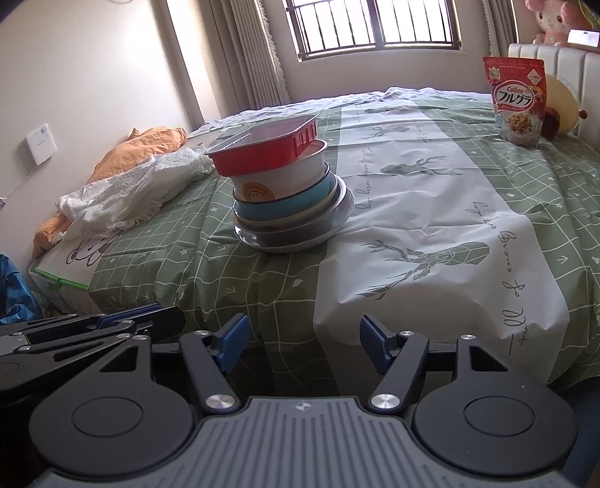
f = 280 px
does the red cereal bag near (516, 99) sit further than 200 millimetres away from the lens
Yes

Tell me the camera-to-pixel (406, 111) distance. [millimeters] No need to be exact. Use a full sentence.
The estimated depth of pixel (406, 111) from the camera is 877 millimetres.

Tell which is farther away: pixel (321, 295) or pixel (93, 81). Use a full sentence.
Ranking pixel (321, 295) and pixel (93, 81) by depth, the farther comes out as pixel (93, 81).

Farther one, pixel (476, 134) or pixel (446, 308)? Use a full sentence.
Checking pixel (476, 134) against pixel (446, 308), the farther from the camera turns out to be pixel (476, 134).

